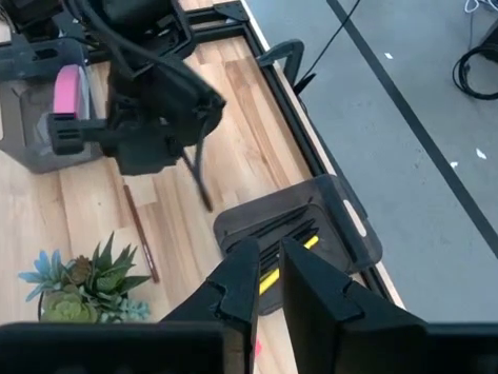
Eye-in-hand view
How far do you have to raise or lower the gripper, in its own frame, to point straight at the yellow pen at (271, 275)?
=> down by 0.225 m
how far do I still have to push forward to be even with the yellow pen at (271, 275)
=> 0.316 m
